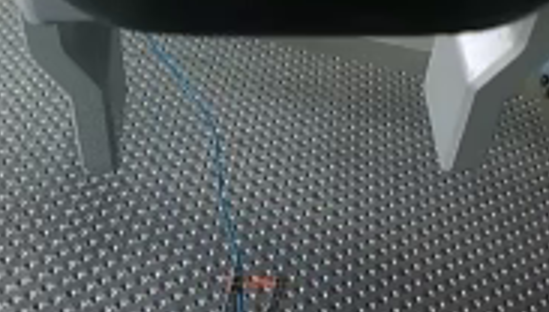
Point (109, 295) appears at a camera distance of 71.9cm.
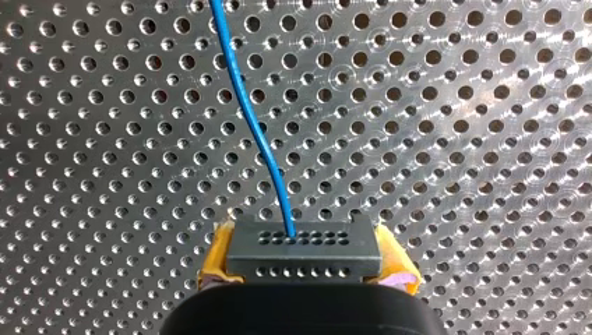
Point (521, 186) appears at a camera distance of 26.6cm.
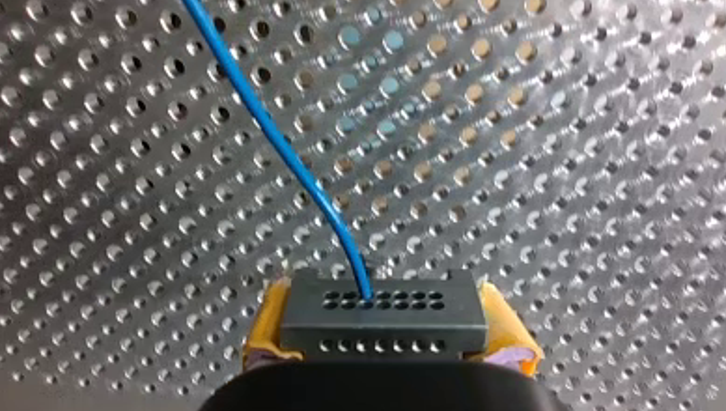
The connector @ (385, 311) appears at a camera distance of 11.5cm.
